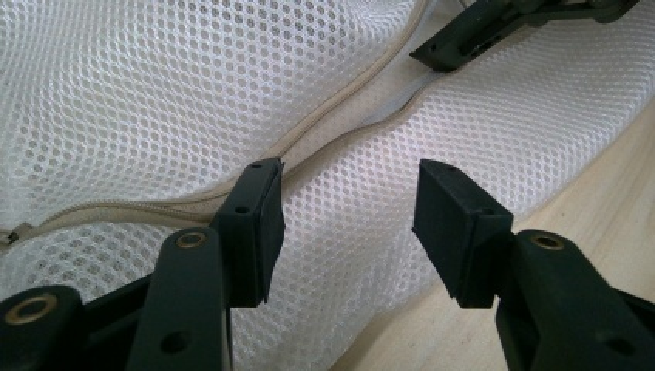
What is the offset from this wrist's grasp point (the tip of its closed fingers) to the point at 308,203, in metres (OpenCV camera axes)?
(-0.018, 0.005, 0.029)

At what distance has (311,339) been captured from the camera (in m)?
0.129

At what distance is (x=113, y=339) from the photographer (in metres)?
0.061

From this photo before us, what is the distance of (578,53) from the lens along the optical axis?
0.173 meters

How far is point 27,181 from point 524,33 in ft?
0.757

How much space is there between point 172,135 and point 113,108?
2.8 centimetres

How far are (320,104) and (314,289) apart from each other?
0.079 metres

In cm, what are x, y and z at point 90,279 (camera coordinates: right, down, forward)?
(-7.1, 2.8, 10.0)

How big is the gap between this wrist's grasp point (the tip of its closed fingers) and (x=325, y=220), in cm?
3.2

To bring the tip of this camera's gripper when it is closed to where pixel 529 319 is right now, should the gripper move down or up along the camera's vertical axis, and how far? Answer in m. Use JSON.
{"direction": "down", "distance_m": 0.026}

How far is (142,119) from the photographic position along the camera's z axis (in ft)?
0.466

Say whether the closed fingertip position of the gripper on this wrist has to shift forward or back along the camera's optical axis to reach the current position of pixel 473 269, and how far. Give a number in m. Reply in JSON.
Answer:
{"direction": "back", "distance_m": 0.035}

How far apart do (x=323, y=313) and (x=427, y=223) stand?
6.1 centimetres

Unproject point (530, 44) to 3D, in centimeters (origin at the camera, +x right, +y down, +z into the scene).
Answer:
(10.6, -7.4, 17.4)

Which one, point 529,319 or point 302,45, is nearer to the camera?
point 529,319

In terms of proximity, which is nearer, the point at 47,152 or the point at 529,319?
the point at 529,319

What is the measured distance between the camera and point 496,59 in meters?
0.173

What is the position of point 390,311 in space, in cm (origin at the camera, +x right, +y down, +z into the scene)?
(2.5, 5.1, 13.5)

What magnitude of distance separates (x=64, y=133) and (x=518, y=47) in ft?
0.721

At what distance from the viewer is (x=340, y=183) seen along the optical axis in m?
0.144

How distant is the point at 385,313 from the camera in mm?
135

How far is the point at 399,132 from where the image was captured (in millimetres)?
156

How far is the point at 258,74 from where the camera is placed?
137mm

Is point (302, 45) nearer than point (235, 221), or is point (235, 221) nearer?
point (235, 221)

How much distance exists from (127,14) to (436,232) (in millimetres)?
150
